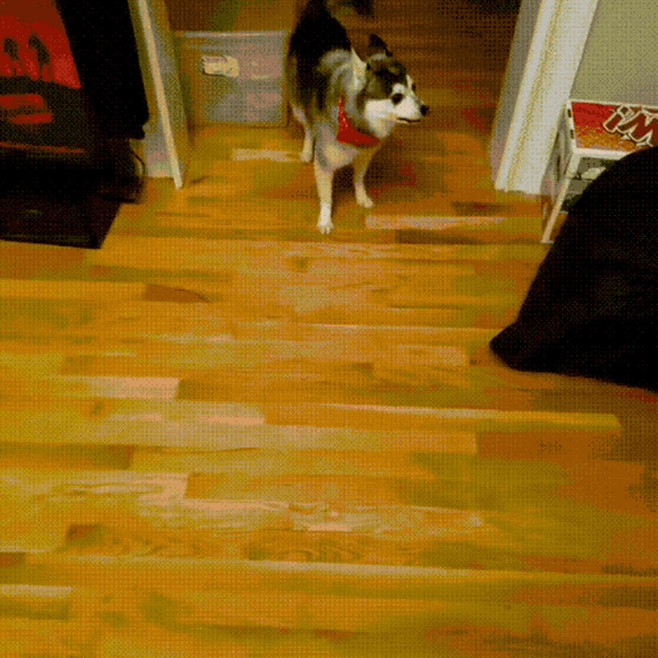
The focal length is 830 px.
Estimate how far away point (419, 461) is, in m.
1.67
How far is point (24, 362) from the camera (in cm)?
179.1
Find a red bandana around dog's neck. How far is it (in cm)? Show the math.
Location: (352, 131)
Endpoints: (338, 99), (365, 145)
Size in pixels = sqrt((365 - 338)^2 + (145 - 99)^2) = 53 px
True size: about 11.7 cm
Distance from the camera = focal length * true size / size in pixels = 830 * 11.7 / 53 = 183.2 cm
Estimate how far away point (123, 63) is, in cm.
187.5
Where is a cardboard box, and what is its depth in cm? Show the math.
Location: (590, 150)
Endpoints: (542, 240), (633, 105)
Size in pixels = sqrt((633 - 542)^2 + (240 - 105)^2) = 163 px
True size: about 36.9 cm
Distance from the camera = focal length * true size / size in pixels = 830 * 36.9 / 163 = 187.9 cm
